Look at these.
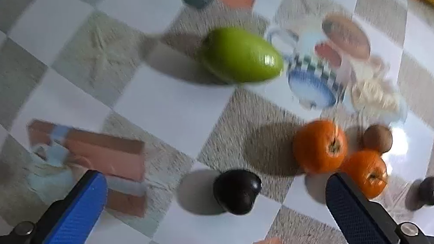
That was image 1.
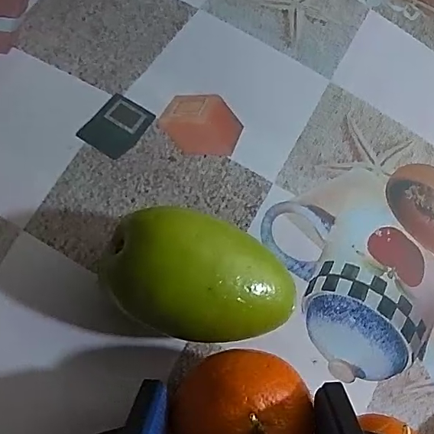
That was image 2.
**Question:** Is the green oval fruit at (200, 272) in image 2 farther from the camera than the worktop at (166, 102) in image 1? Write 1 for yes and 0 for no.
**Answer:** 0

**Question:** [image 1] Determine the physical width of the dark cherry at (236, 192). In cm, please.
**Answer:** Approx. 2.8 cm

